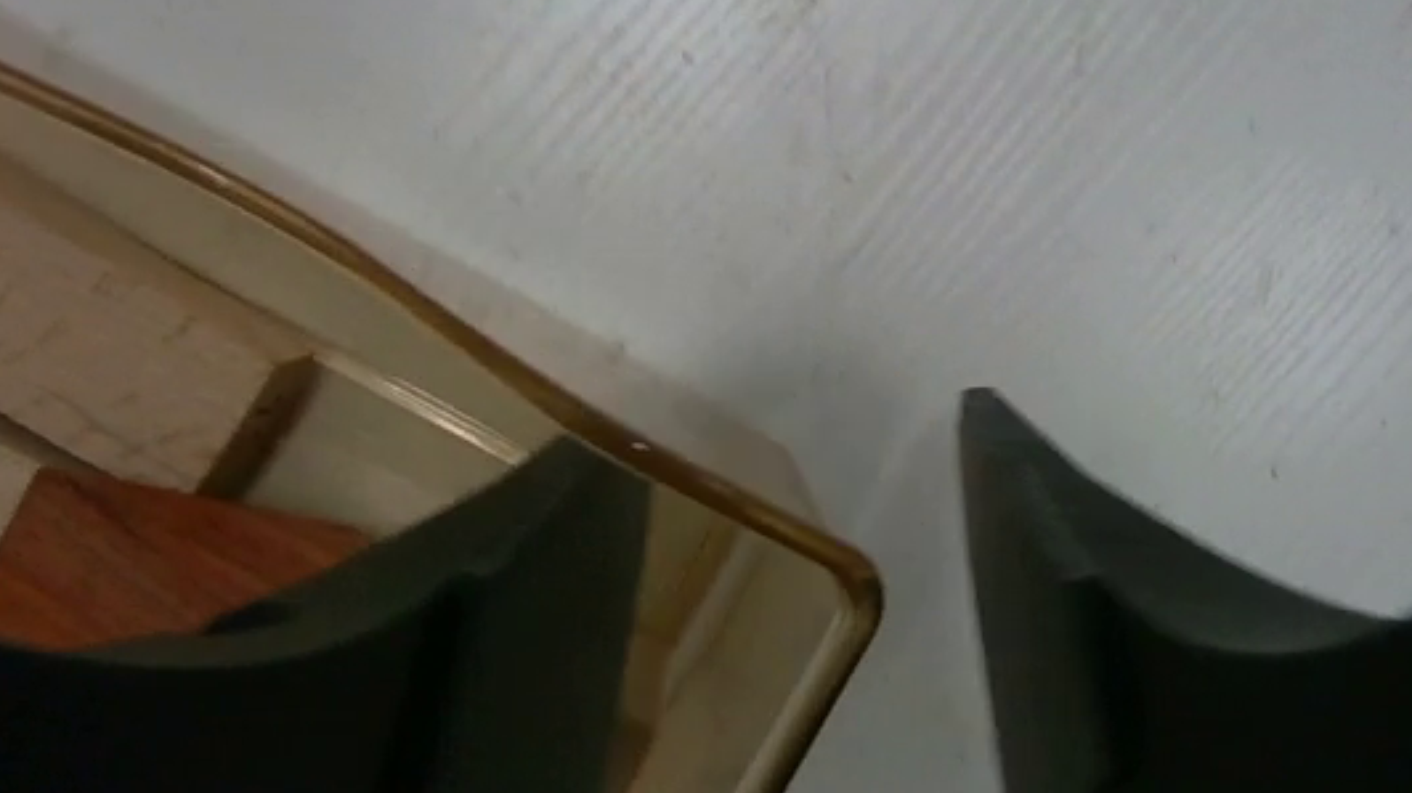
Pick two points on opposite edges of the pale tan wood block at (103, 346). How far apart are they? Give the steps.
Actual size ~ 2.6 cm
Edges: (50, 439), (157, 256)
Apparent size = sqrt((157 - 50)**2 + (439 - 256)**2) = 212 px
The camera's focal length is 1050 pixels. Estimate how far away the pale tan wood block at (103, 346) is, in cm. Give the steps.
Distance = focal length * actual size / apparent size = 1050 * 2.6 / 212 = 12.9 cm
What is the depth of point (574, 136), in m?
0.159
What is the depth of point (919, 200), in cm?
16.6
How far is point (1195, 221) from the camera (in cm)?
17.1
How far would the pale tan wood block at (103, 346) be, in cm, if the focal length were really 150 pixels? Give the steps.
Distance = focal length * actual size / apparent size = 150 * 2.6 / 212 = 1.8 cm
